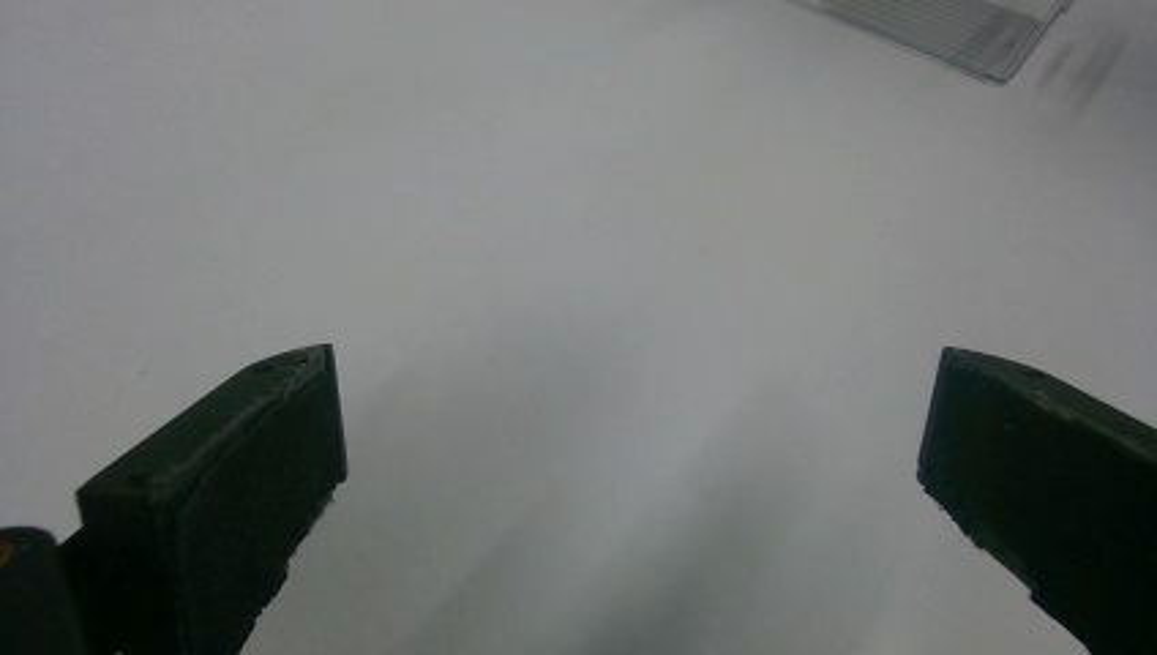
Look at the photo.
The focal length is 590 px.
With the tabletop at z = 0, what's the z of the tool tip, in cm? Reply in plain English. The drop is 4.7 cm.
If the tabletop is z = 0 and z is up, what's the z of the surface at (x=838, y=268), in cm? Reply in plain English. It's 0.0 cm up.
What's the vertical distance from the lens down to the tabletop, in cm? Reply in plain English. The camera is at 14.1 cm.
